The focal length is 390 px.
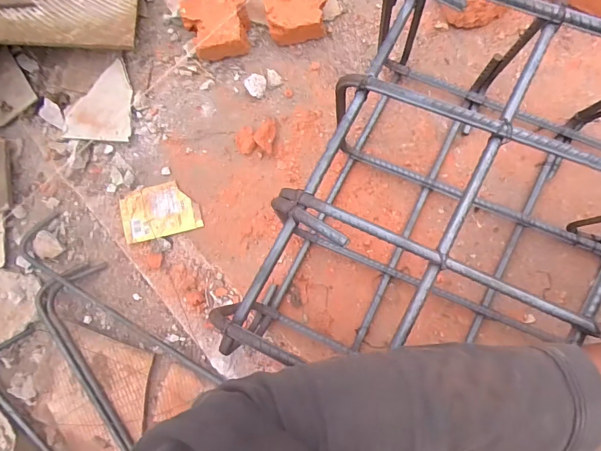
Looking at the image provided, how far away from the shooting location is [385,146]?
0.518m

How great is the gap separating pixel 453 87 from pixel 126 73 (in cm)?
44.3

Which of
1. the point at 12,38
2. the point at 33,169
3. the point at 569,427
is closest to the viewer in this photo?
the point at 569,427

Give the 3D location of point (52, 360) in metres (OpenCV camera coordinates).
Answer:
(-0.314, 0.170, 0.494)

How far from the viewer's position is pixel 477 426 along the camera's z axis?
208 mm

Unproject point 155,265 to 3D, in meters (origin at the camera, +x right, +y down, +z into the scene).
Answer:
(-0.191, 0.052, 0.515)

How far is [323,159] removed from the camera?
330 mm

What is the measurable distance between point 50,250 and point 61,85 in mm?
235

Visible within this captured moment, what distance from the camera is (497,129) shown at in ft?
1.004

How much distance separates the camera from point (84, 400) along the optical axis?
0.484 m

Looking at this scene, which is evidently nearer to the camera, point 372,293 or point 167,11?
point 372,293

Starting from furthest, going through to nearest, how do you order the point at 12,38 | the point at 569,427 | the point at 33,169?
the point at 33,169 → the point at 12,38 → the point at 569,427

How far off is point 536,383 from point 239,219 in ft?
1.269

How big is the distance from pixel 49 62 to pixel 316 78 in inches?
15.06

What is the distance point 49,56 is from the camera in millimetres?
560

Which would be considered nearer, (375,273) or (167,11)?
(375,273)

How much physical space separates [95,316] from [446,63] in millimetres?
577

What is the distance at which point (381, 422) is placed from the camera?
19.6 cm

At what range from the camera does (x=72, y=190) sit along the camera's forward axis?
1.748 feet

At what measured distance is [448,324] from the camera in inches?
19.06

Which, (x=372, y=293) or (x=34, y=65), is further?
(x=34, y=65)

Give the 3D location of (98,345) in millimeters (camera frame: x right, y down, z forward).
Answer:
(-255, 152, 494)

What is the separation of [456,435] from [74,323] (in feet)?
1.597
